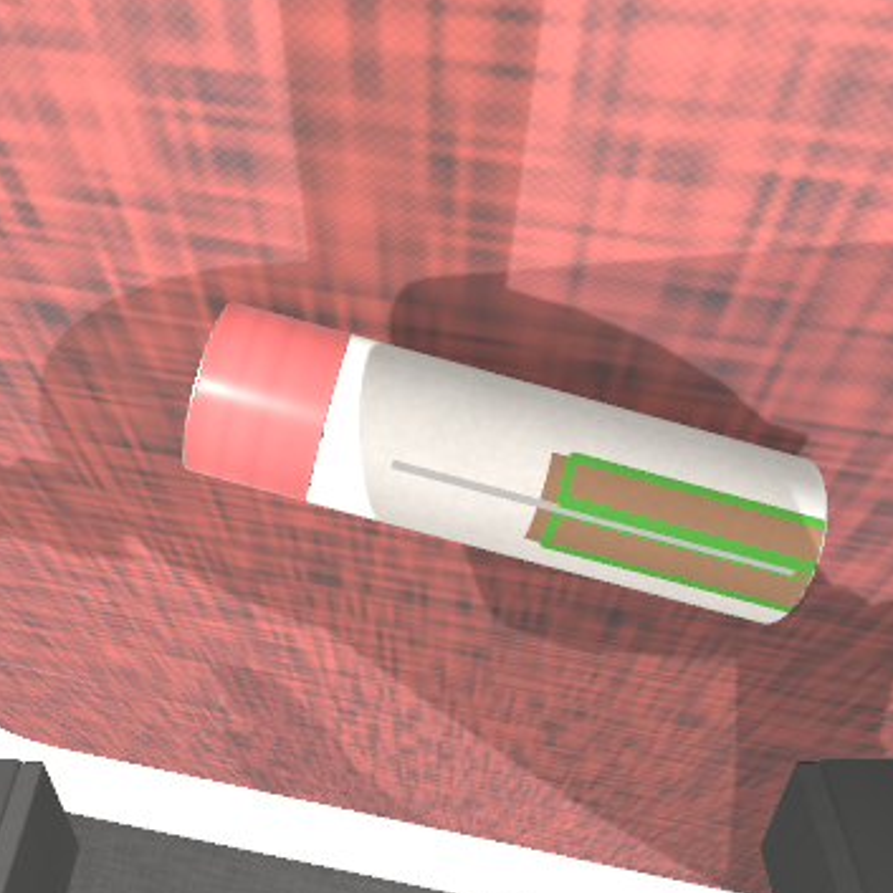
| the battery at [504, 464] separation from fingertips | 2.0 in |
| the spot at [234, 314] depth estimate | 3.1 in |
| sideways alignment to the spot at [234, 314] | left by 0.6 in |
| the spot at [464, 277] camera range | 3.0 in |
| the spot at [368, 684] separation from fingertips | 2.4 in |
